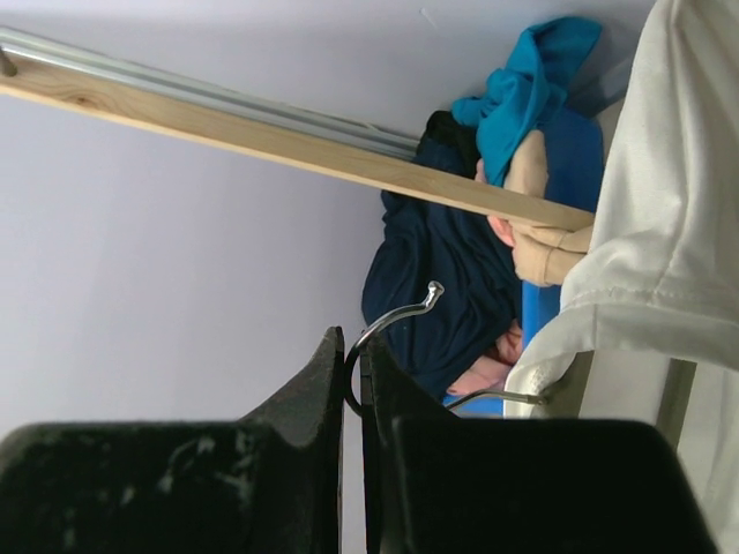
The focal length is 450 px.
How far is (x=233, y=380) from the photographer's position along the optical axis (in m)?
0.65

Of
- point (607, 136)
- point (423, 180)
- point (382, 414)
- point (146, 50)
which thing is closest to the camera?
point (382, 414)

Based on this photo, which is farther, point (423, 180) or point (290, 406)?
point (423, 180)

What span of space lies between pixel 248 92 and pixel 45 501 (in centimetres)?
75.3

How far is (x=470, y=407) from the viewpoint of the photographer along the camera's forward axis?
1.653 ft

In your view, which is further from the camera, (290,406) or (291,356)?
(291,356)

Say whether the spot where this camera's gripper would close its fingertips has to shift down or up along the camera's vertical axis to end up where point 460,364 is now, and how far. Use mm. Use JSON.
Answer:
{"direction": "down", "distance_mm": 78}

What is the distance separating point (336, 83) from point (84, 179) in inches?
14.94

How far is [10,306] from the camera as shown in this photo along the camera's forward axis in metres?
0.57

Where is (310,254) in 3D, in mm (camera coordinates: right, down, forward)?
(-93, -41, 711)

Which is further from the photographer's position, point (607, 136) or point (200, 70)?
point (200, 70)

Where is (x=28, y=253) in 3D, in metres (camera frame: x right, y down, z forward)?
(-0.449, -0.036, 0.588)

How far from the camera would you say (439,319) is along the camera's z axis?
59.2 cm

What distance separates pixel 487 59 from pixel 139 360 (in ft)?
1.99

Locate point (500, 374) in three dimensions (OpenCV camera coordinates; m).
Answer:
(0.143, 0.103, 0.494)

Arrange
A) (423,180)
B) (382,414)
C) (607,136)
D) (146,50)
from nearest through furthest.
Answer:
(382,414)
(423,180)
(607,136)
(146,50)

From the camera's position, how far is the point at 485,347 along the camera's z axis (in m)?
0.53

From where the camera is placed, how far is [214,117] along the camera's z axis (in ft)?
1.06

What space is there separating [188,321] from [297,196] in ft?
0.82

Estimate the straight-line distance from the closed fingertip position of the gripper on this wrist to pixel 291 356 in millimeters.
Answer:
547

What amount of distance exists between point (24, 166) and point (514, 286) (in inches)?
25.74

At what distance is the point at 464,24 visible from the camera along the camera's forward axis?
0.52 metres

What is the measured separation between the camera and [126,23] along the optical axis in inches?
22.80

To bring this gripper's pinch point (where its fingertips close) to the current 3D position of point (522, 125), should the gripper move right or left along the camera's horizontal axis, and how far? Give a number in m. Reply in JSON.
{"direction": "right", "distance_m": 0.159}

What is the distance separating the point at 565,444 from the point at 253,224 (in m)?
0.69

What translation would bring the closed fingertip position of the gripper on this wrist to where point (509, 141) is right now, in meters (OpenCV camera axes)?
(0.149, -0.165, 0.318)

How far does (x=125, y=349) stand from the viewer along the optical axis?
0.61m
